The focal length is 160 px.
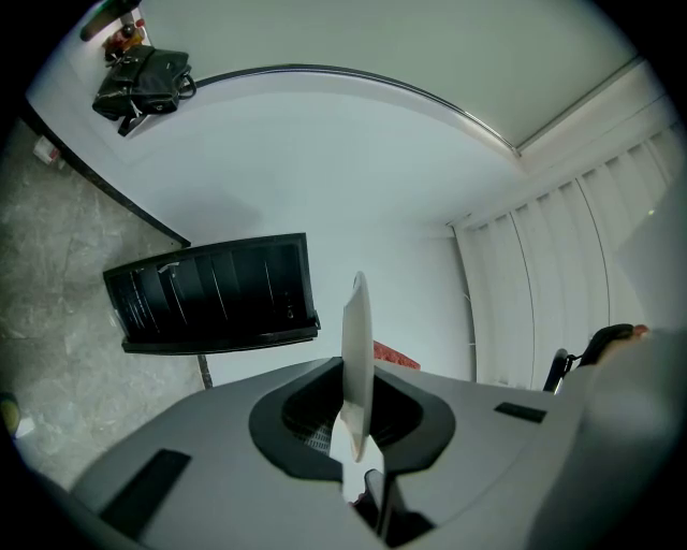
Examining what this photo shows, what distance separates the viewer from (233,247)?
0.494 m

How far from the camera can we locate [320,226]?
127.2 cm

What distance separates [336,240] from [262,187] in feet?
2.365

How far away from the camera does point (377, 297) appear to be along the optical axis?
136.1cm

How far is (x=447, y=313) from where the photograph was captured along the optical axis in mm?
1488

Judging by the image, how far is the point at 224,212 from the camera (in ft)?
2.675

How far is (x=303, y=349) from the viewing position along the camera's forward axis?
1.162 m

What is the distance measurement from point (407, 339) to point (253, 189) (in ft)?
5.225

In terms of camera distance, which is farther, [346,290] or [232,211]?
[346,290]

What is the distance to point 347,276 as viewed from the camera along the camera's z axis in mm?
1329

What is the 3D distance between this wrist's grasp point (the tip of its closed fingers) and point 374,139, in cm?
81.7

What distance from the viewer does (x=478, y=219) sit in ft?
4.503

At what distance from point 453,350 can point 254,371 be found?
6.155 ft

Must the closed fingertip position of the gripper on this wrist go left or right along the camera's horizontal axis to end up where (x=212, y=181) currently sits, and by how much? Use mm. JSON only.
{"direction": "left", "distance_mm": 657}

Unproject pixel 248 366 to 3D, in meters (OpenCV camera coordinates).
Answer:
(-0.767, 0.720, 1.044)

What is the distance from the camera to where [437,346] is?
1.405 m

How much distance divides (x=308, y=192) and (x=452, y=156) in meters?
0.862

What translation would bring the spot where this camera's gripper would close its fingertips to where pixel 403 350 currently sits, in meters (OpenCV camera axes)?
(0.489, 0.630, 1.216)

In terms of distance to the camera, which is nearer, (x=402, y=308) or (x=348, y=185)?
(x=348, y=185)

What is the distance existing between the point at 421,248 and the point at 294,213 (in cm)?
122.0

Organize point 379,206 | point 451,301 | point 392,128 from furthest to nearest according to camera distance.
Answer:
point 451,301
point 379,206
point 392,128

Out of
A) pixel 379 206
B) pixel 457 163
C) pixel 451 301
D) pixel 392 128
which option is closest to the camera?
pixel 392 128

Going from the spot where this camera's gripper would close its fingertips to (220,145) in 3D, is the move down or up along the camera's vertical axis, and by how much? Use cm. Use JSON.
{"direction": "up", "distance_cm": 55.8}

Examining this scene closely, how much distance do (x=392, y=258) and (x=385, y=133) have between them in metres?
1.024

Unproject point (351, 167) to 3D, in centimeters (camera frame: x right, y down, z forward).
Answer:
(2.1, -55.0, 74.2)

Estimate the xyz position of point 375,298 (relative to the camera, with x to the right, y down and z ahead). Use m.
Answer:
(0.236, 0.203, 1.355)

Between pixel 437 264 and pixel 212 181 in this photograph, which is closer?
pixel 212 181
